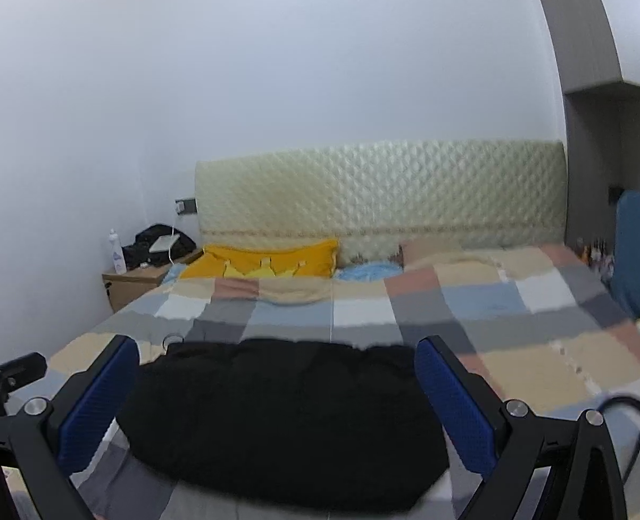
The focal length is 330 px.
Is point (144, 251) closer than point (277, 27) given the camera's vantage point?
No

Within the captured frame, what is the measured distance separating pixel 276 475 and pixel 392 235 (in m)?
1.106

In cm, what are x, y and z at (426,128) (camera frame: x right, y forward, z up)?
(46.9, 127.2, 55.0)

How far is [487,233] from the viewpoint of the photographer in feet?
4.079

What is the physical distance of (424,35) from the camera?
1.137 metres

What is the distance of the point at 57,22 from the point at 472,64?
2.010m

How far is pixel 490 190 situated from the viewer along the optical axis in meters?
1.197

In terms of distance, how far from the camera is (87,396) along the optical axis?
2.67 inches

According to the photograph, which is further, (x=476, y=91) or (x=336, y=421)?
(x=476, y=91)

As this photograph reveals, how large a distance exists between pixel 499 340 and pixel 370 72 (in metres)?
1.154

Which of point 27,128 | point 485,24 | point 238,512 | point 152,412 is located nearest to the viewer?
point 238,512

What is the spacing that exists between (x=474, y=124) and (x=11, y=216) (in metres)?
2.017

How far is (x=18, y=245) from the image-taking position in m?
0.942

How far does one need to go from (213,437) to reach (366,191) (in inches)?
44.40

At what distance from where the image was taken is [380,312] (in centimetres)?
97.2

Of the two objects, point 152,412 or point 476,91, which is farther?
point 476,91

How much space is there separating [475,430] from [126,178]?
195.5cm

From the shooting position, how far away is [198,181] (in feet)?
4.882

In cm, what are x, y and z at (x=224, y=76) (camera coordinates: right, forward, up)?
(-44.9, 137.8, 90.4)

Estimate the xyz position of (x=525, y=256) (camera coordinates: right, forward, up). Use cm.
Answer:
(74.0, 100.4, 0.4)

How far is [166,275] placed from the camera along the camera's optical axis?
1398mm

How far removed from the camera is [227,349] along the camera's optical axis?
58.9 cm

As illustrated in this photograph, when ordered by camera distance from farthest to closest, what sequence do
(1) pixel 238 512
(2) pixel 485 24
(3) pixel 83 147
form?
1. (3) pixel 83 147
2. (2) pixel 485 24
3. (1) pixel 238 512
